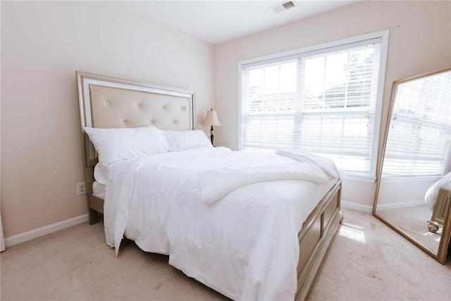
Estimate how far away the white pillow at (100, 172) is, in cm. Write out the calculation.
Opposite edges: (99, 162), (99, 183)
Real span: about 20.3 cm
Span in pixels = 183 - 162 = 21 px
Focal length: about 210 px
Distance from the camera = focal length * real span / span in pixels = 210 * 20.3 / 21 = 203.0 cm
